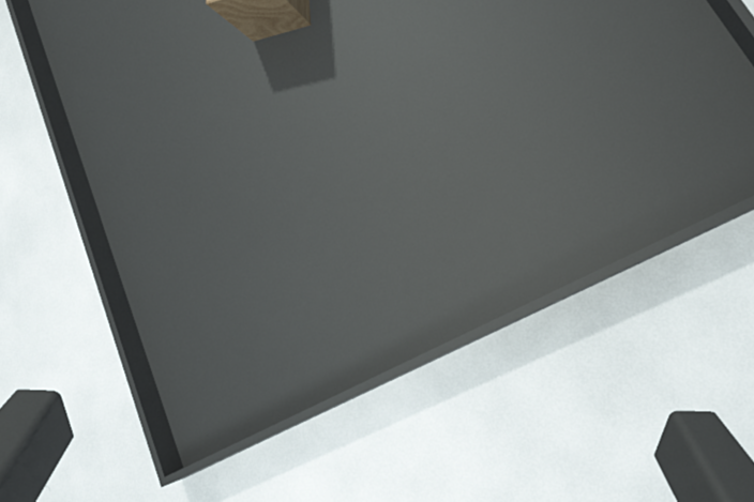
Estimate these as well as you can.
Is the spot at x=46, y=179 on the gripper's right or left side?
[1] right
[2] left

2

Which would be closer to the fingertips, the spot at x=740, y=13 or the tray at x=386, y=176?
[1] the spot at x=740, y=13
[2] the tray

2

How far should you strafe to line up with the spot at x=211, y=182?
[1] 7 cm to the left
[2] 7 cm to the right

1

